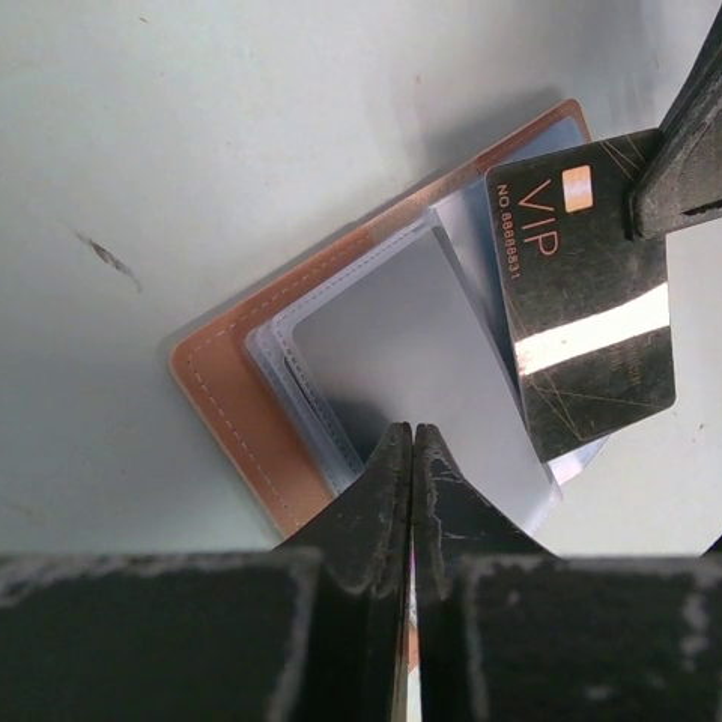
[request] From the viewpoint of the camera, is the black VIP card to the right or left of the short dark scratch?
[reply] Right.
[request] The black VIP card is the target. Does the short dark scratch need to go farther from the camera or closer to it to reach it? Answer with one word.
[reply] Farther.
